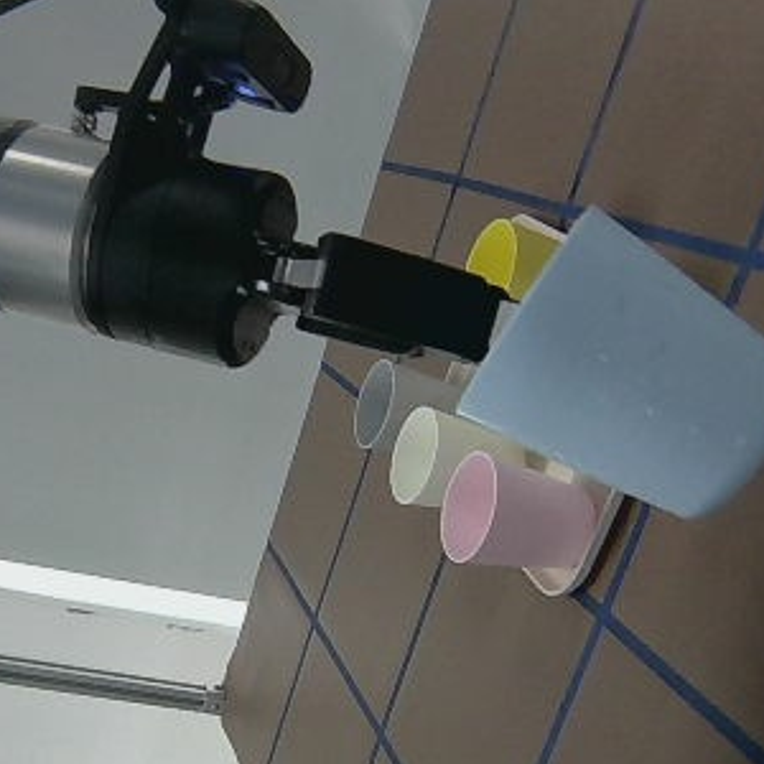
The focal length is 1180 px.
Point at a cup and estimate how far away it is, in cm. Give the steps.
Position in the image: (508, 513)
Edge pixels: (445, 504), (594, 519)
Apparent size = √((594 − 445)² + (519 − 504)²) = 150 px
Actual size ≈ 10.0 cm
Depth = focal length × actual size ÷ apparent size = 1180 × 10.0 ÷ 150 = 78.7 cm
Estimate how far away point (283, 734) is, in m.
1.307
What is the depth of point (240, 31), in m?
0.391
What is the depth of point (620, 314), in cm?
34.1
